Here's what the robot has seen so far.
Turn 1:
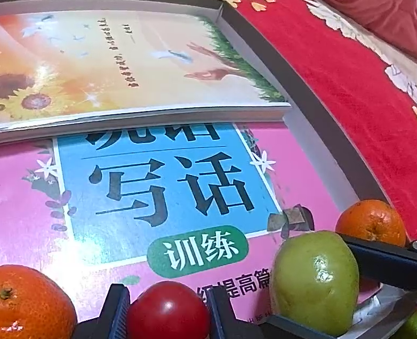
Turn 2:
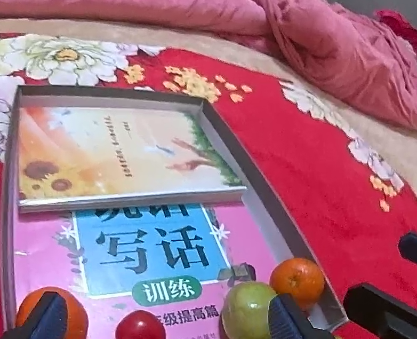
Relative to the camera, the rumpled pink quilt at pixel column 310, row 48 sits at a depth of 68.9 cm.
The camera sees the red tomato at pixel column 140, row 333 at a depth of 16.2 cm.
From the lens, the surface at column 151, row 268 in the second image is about 22.3 cm away.
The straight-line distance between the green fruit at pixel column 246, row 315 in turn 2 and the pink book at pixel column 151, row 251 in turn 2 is 8.8 cm.
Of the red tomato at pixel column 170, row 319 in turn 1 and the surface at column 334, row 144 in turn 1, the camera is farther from the surface at column 334, row 144 in turn 1.
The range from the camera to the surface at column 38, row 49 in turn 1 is 18.9 cm.
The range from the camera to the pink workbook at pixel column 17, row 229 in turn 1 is 12.2 cm.
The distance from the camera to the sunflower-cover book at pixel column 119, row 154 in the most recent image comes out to 29.5 cm.
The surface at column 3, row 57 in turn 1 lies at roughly 17.4 cm from the camera.
